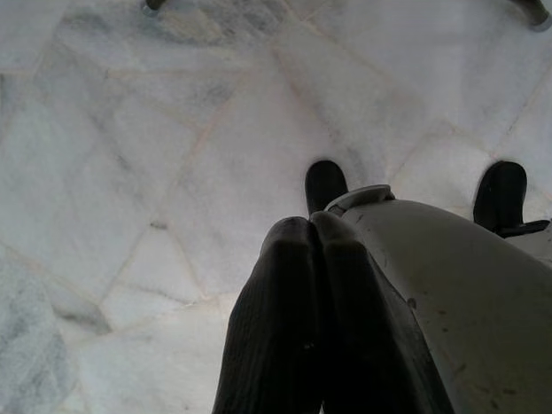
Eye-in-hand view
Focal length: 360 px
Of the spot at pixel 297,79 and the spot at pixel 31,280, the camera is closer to the spot at pixel 297,79.
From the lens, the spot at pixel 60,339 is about 72 cm away.
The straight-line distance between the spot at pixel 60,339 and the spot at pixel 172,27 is 63 cm.
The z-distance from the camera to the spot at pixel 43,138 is 67 cm.
